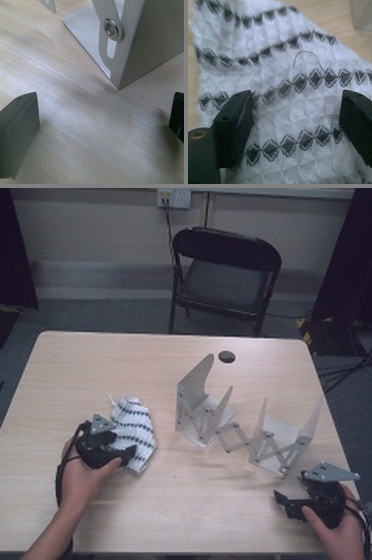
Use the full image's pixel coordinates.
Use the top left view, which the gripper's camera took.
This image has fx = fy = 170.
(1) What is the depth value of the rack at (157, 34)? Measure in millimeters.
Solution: 84 mm.
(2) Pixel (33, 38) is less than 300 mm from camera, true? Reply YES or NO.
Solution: YES
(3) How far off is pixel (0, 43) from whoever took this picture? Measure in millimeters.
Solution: Close to 136 mm.
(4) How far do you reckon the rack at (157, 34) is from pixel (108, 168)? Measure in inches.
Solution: Somewhere around 3.0 in.
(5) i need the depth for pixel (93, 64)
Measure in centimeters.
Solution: The depth is 12.6 cm.
